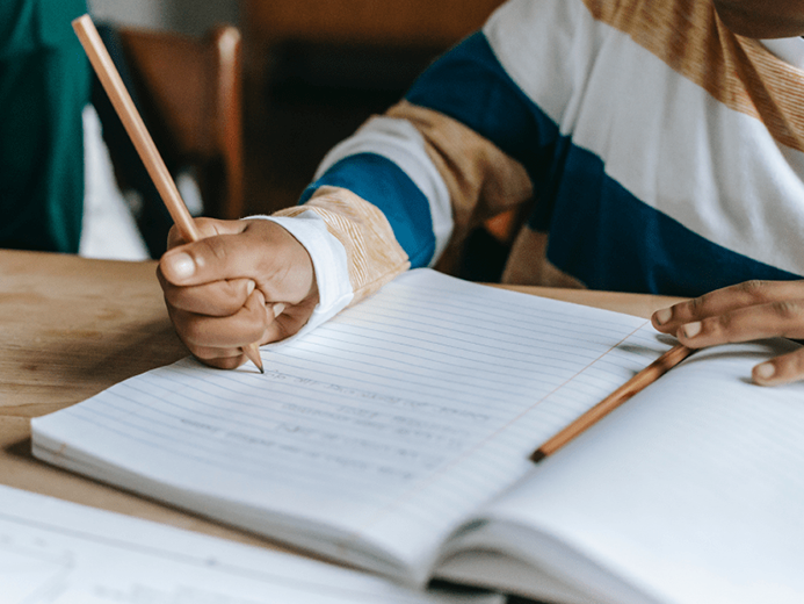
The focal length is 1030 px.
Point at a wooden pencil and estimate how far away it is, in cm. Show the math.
Location: (142, 137)
Opposite edges: (79, 19), (260, 371)
Apparent size = √((260 − 79)² + (371 − 19)²) = 396 px
True size ≈ 16.0 cm
Depth = focal length × true size ÷ apparent size = 1030 × 16.0 ÷ 396 = 41.6 cm
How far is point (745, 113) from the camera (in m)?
0.59
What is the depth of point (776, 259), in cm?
59.7
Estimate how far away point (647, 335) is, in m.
0.48
